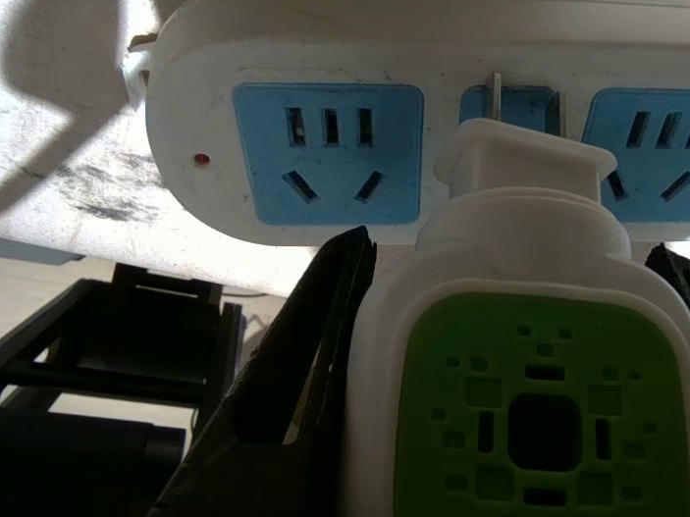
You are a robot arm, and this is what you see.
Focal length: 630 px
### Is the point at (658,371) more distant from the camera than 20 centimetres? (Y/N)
N

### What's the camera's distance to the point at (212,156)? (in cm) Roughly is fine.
13 centimetres

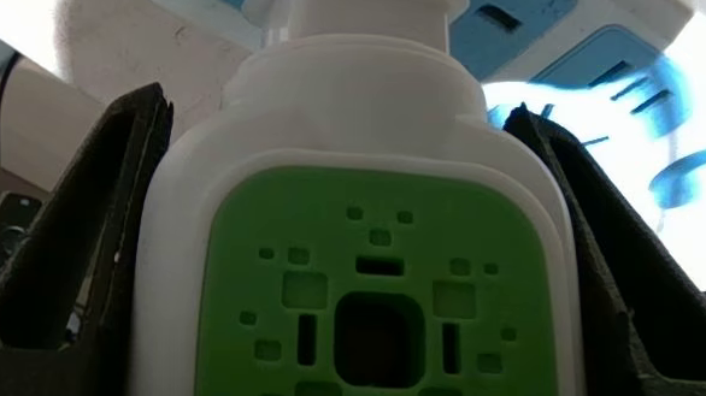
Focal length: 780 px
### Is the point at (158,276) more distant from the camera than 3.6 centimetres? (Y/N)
Y

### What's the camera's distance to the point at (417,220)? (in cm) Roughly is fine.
8 centimetres

